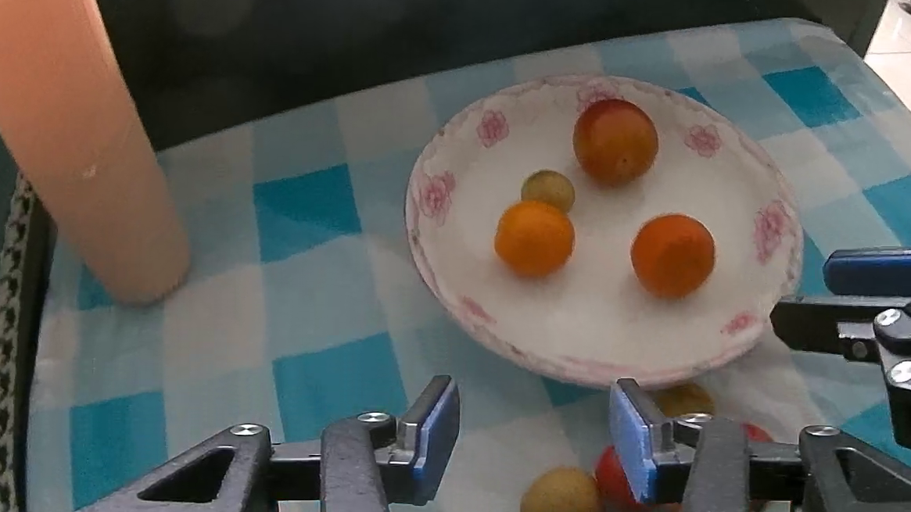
[request] Which way, left or right in the camera's view, would the mandarin near (672, 248) move if kicked on the side turned away from the ribbed pink cylinder near (98, 178)?
[reply] left
[request] If the image were flipped only top to bottom, which side of the ribbed pink cylinder near (98, 178) would the mandarin near (672, 248) be on, left or right?
[reply] right
